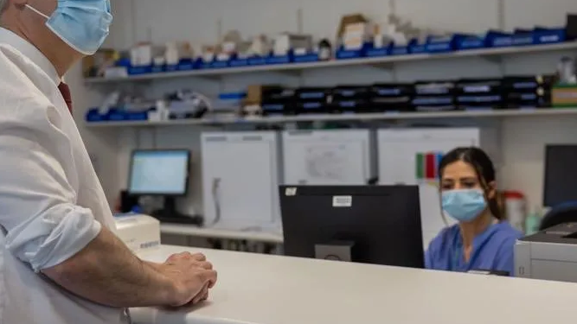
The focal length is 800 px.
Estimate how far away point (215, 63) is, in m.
5.367
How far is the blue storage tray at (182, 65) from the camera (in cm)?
553.1
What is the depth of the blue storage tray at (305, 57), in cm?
497.3
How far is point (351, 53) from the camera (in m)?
4.781
